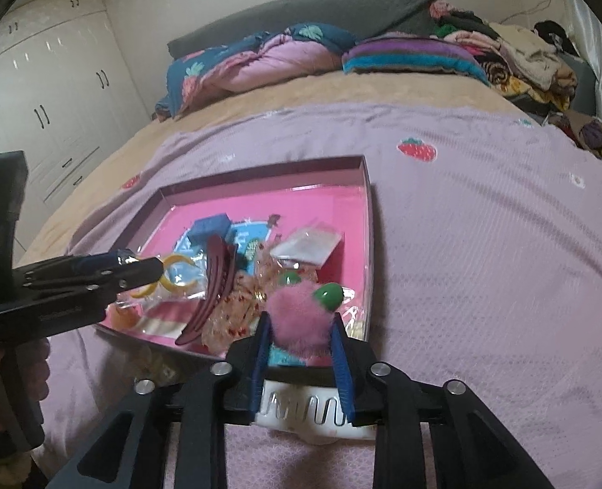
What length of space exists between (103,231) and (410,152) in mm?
526

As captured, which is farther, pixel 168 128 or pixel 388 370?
pixel 168 128

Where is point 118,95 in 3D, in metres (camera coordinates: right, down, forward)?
(-1.868, -1.566, 1.786)

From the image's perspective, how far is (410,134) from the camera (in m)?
0.355

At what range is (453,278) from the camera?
0.173m

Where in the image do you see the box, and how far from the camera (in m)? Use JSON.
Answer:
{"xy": [366, 217], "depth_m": 0.213}

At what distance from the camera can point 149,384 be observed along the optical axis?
58 millimetres

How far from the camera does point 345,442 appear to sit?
11.6cm

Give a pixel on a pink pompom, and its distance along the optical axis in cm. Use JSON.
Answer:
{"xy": [299, 317], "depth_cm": 11.2}

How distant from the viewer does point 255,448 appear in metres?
0.121

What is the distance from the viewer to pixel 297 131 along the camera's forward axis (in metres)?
0.441

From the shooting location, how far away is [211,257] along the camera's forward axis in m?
0.217

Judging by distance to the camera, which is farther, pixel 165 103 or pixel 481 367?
pixel 165 103

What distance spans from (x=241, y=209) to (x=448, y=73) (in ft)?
3.391

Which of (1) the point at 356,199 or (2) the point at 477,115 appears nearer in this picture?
(1) the point at 356,199

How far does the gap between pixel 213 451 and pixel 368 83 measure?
928mm

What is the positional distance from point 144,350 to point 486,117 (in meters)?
0.657

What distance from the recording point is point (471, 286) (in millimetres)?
164

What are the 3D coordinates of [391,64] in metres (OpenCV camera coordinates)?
(0.362, -0.730, 0.792)
